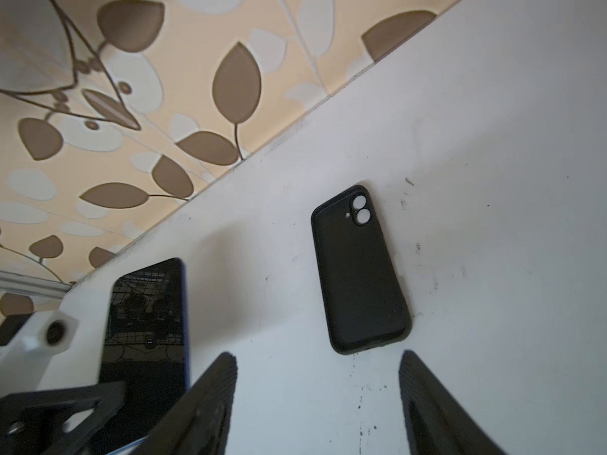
Query: With 8.4 centimetres more along my pointing direction, would I still be short of the black phone case @ (366, 308)?
Result: yes
Query: side-to-side offset of the black phone case @ (366, 308) from fingertips
Result: right by 4.8 centimetres
